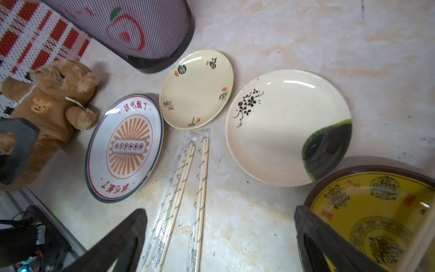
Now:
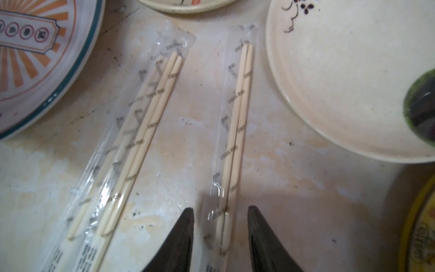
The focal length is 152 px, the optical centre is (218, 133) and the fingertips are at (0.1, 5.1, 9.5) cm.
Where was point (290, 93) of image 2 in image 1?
[239, 158]
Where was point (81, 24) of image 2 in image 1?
[155, 139]
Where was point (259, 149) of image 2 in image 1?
[233, 186]
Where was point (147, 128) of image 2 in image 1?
[182, 182]
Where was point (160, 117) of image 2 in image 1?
[187, 176]
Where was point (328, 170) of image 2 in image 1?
[268, 194]
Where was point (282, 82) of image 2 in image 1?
[234, 153]
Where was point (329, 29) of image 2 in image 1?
[259, 120]
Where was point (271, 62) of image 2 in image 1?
[227, 144]
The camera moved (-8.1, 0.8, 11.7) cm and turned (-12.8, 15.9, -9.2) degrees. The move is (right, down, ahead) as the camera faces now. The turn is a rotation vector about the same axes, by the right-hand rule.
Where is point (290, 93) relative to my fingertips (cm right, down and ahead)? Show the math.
In image 1: (239, 158)
Lens distortion: small
Without the rotation = (239, 158) rotated by (12.8, -15.9, 9.2) degrees = (195, 123)
Shift in x = 195 − 290 = -95 px
Pixels from centre = 195 − 218 = -23 px
Depth = (focal length × move right − pixels from centre × move ahead) / shift = (152 × (-8.1) − (-23) × 11.7) / (-95) = (-1231.2 − (-269.1)) / (-95) = -962.1 / (-95) = 10.1 cm
Right of the camera ≈ 4.8 cm
Down from the camera ≈ -2.5 cm
Offset = (right, down, depth) − fingertips = (4.8, -2.5, 10.1) − (0.1, 5.1, 9.5) = (4.7, -7.6, 0.6) cm
Would closing now pinch that exact spot? no
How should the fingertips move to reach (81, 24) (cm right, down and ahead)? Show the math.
In image 1: (155, 139)
Lens distortion: small, but non-square pixels can throw off triangulation
Estimated depth ≈ 12.1 cm
Right of the camera ≈ -11.0 cm
Down from the camera ≈ -8.1 cm
Offset = (right, down, depth) − fingertips = (-11.0, -8.1, 12.1) − (0.1, 5.1, 9.5) = (-11.1, -13.2, 2.6) cm
Would closing now pinch that exact spot? no
